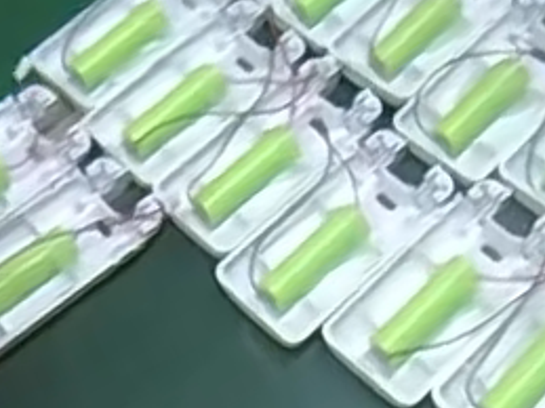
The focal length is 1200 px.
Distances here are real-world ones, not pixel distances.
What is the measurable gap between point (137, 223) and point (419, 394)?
0.129m

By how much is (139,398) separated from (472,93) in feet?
0.623

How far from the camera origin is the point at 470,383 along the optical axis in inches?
17.20

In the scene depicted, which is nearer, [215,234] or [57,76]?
[215,234]

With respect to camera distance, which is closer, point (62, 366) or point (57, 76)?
point (62, 366)

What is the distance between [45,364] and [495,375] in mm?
167

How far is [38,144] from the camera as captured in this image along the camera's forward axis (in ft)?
1.643

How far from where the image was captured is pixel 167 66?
52.0 cm

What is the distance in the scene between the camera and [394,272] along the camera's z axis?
46.5 centimetres

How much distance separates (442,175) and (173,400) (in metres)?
0.139

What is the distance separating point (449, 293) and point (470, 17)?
13.8 cm

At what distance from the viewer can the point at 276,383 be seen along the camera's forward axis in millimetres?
452

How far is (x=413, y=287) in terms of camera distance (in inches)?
18.18

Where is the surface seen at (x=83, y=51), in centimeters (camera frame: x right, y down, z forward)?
(-8.3, -6.7, 52.7)

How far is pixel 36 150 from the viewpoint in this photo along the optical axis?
502 millimetres

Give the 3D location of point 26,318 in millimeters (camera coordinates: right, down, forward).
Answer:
(-95, 44, 462)

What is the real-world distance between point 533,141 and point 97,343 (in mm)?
191

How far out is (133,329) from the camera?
462 mm

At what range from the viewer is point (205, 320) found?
18.29 inches

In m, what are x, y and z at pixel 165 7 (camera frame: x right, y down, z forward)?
(-0.049, -0.090, 0.549)
